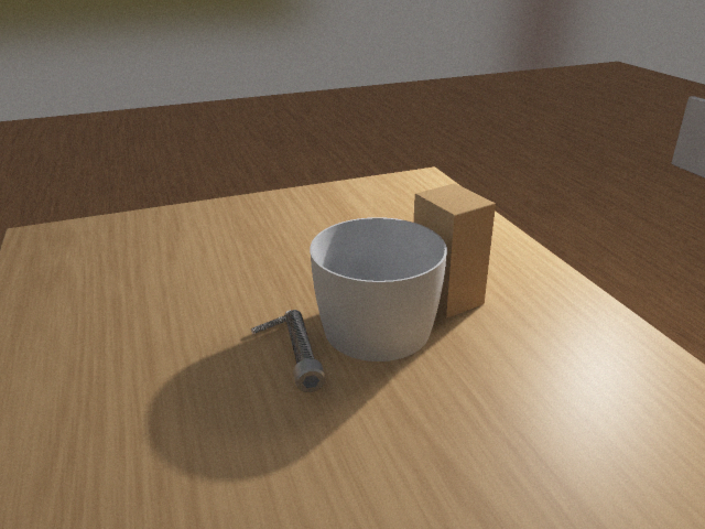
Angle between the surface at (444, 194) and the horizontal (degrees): 0
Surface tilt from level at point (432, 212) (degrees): 90
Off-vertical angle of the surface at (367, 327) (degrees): 7
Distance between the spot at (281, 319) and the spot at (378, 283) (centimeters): 17.0
